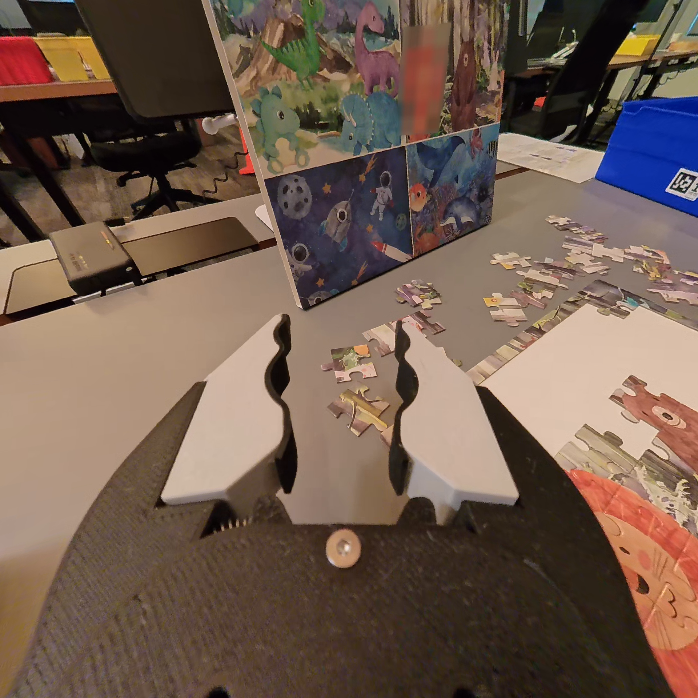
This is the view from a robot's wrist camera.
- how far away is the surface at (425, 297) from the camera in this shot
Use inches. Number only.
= 11.4
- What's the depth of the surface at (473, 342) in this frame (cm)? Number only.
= 25.0
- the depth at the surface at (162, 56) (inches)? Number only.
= 7.4
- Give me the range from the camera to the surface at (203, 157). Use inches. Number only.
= 118.4
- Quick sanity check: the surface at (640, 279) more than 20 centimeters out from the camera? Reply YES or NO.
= YES.
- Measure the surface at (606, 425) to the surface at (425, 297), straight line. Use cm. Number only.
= 16.9
